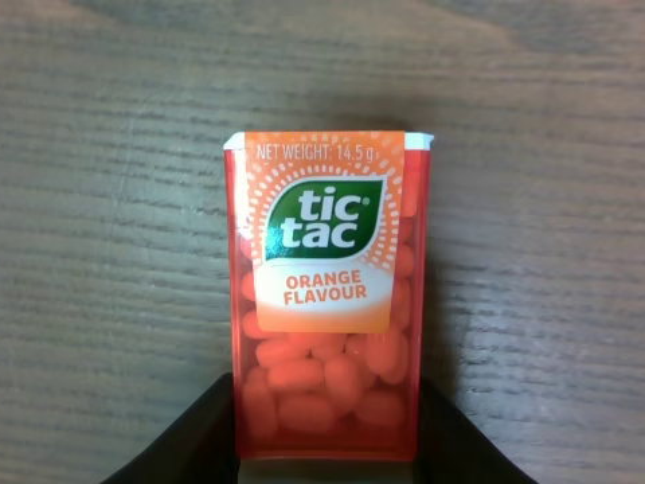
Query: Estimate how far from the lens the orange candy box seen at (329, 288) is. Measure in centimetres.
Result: Depth: 7.7 centimetres.
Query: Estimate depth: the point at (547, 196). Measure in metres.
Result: Depth: 0.094 metres.
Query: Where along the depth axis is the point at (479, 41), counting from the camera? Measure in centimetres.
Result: Depth: 9.1 centimetres.
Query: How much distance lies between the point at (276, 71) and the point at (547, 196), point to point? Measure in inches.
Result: Looks like 2.5 inches.
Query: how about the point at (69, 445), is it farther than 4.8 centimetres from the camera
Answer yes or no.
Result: Yes
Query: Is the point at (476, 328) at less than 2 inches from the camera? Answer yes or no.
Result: No
